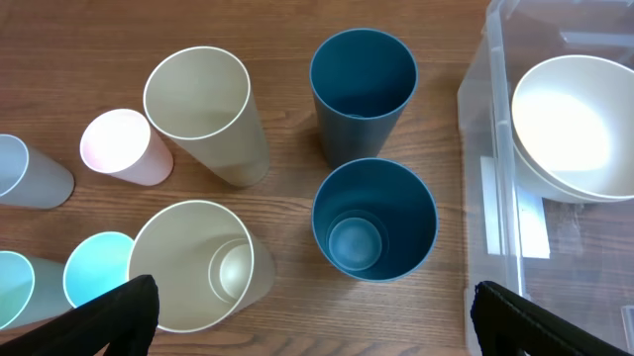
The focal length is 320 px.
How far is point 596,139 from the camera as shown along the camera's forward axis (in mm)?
374

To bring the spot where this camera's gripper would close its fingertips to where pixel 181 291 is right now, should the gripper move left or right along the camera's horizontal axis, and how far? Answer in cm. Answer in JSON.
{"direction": "left", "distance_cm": 12.2}

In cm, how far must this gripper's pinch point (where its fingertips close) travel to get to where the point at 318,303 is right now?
29.4

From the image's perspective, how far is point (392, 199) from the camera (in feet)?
0.98

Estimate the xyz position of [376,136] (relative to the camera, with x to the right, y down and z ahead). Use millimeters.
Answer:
(54, -39, 300)

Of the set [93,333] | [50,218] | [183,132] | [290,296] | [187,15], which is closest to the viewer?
[93,333]

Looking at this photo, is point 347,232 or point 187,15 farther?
point 187,15

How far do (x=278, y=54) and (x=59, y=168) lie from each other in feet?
1.06

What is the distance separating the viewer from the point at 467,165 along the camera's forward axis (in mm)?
395

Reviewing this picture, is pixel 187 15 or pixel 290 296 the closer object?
pixel 290 296

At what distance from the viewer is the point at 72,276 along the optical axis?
1.011 ft

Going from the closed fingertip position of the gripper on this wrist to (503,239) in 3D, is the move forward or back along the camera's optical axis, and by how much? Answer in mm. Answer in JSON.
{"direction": "forward", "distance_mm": 146}

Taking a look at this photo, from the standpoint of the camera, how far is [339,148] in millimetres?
338

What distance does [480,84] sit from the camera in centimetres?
34.5

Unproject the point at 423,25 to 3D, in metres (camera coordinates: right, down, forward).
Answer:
(0.159, -0.234, 0.486)

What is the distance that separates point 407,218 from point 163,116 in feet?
0.78

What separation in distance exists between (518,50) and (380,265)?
0.30 meters

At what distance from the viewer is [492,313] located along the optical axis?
86 mm

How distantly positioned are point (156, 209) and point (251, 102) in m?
0.23

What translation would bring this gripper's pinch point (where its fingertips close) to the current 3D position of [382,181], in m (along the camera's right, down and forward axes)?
(0.056, -0.032, 0.181)

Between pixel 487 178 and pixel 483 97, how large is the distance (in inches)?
3.34

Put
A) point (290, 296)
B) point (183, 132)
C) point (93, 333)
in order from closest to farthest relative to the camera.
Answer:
point (93, 333)
point (183, 132)
point (290, 296)

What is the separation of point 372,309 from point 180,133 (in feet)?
0.92

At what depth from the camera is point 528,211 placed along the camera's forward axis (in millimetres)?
392

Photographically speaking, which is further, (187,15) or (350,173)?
(187,15)

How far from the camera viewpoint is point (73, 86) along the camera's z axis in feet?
1.54

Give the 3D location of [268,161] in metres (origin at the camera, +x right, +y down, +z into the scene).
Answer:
(-0.063, -0.022, 0.409)
